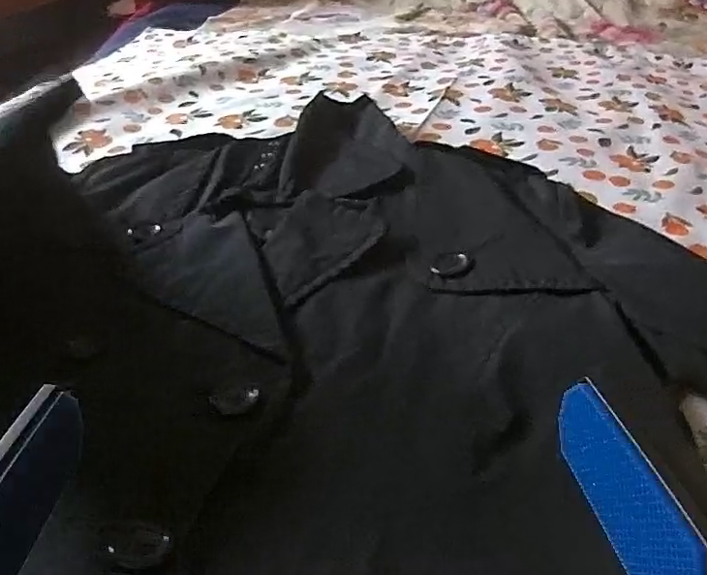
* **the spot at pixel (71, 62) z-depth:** 1304 mm
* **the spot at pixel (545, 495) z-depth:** 220 mm
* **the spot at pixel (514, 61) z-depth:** 780 mm
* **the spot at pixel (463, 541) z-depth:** 204 mm
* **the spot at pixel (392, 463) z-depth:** 242 mm
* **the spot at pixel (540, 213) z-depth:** 393 mm
